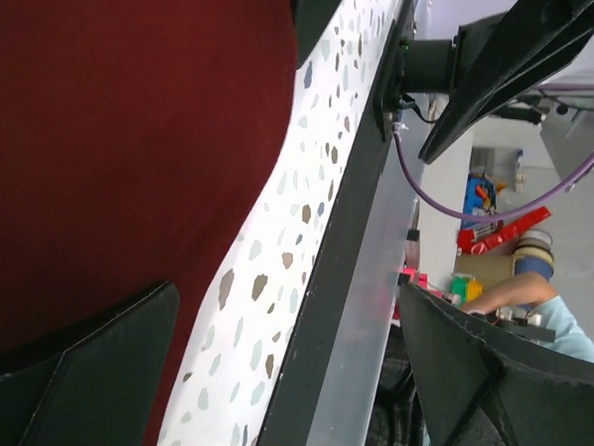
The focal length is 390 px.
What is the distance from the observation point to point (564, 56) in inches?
6.42

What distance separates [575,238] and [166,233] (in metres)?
3.304

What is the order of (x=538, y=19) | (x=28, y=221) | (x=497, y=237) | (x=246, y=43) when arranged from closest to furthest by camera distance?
(x=28, y=221) < (x=538, y=19) < (x=246, y=43) < (x=497, y=237)

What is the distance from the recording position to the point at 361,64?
367mm

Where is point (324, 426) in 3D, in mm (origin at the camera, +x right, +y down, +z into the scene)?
(30, 222, 417)

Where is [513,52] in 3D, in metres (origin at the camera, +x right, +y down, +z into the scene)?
(0.076, -0.060, 0.133)

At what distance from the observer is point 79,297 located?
0.385ft

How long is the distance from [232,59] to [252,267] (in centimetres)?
11.2

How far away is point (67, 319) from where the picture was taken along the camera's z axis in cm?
11.4

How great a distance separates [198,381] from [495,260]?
112.56 inches

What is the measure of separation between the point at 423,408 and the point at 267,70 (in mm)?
164

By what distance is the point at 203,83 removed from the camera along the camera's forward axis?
15.5cm

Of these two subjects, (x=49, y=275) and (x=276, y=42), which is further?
(x=276, y=42)

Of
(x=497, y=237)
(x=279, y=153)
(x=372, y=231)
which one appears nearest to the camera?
(x=279, y=153)

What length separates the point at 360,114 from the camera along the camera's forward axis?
38.9 centimetres

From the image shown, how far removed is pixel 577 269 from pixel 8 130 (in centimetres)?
326.2

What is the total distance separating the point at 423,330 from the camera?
0.380 ft

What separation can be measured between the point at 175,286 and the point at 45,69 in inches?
3.29

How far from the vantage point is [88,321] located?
102 mm

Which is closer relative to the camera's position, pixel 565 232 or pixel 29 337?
pixel 29 337

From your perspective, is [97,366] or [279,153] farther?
[279,153]

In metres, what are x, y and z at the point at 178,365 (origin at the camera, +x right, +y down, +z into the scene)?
(-0.052, 0.063, 0.170)

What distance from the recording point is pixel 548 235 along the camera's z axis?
8.797 ft
